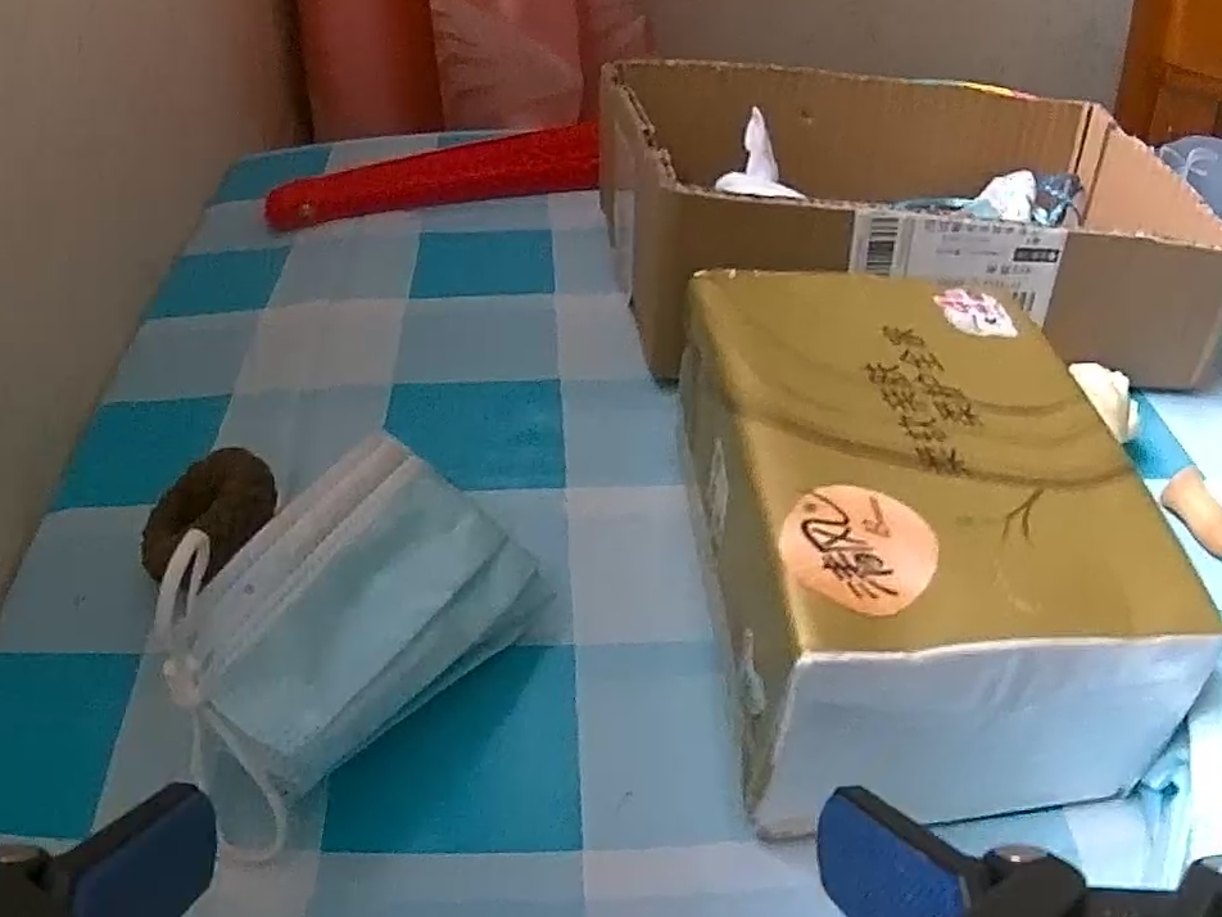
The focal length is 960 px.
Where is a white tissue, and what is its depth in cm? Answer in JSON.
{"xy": [759, 166], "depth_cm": 31.5}
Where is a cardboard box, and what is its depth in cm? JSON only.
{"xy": [959, 606], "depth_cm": 15.7}
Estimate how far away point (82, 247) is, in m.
0.305
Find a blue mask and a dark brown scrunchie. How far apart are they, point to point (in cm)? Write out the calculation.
Blue mask: at (381, 583), depth ≈ 20.0 cm
Dark brown scrunchie: at (223, 497), depth ≈ 24.6 cm
Offset in the image plane ≈ 5.4 cm
Depth offset = 24.6 − 20.0 = 4.6 cm
Distance = √(offset in the image plane² + depth offset²) = √(5.4² + 4.6²) = 7.1 cm
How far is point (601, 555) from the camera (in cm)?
25.4
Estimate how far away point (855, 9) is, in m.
0.982
